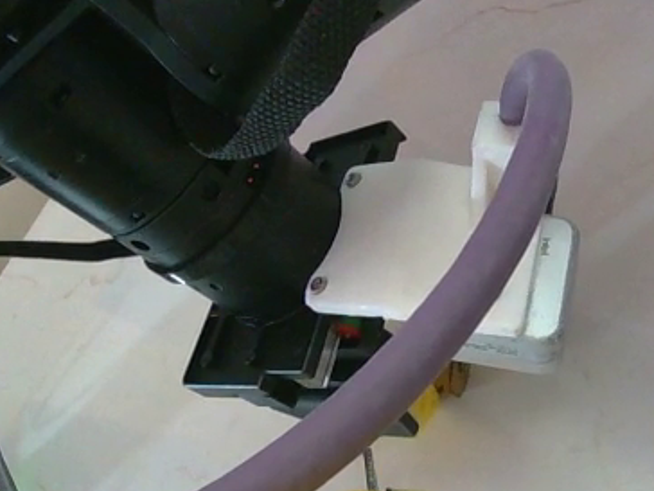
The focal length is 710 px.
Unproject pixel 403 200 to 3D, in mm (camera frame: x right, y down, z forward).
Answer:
(24, -14, 218)

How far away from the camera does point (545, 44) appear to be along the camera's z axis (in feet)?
1.159

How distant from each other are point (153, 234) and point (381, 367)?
135 mm

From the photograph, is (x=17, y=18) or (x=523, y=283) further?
(x=523, y=283)

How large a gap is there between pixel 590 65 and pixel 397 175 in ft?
0.511

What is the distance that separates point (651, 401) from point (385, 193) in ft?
0.391

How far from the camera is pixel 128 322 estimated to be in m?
0.496

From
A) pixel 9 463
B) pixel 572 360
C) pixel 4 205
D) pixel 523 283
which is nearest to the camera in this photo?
pixel 523 283

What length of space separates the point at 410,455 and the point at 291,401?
8.7 centimetres

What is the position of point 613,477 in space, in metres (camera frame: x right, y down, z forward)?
(0.099, 0.080, 0.234)

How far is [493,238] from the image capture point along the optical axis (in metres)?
0.081

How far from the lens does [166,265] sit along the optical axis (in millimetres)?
214

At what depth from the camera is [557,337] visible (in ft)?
0.604

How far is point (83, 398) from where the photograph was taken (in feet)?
1.605

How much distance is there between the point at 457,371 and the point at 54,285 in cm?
41.9

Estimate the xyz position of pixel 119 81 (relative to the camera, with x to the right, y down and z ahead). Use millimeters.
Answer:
(-50, -40, 177)

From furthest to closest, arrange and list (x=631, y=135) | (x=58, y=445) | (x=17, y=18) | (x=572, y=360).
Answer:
(x=58, y=445) > (x=631, y=135) > (x=572, y=360) > (x=17, y=18)

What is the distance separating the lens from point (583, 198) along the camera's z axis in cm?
29.6

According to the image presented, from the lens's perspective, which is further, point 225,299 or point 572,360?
point 572,360

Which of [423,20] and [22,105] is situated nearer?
[22,105]

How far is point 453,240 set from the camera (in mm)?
200

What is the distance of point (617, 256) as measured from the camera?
27.2 cm

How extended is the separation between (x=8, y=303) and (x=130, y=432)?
0.909 feet
